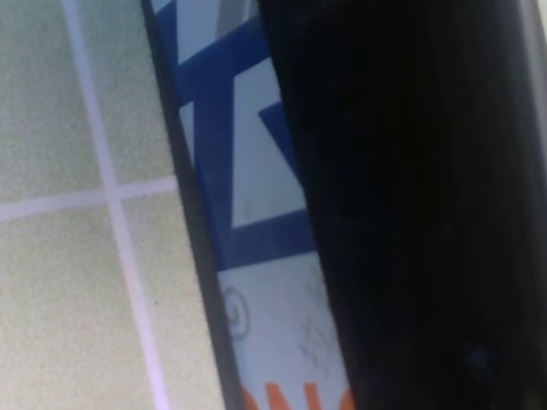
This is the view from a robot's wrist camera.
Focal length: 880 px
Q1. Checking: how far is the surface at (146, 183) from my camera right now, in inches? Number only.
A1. 6.6

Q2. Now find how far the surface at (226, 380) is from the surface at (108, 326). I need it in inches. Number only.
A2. 1.0

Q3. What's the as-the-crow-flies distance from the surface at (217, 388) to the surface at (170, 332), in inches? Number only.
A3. 0.6

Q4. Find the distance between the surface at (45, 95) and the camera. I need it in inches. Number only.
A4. 6.3

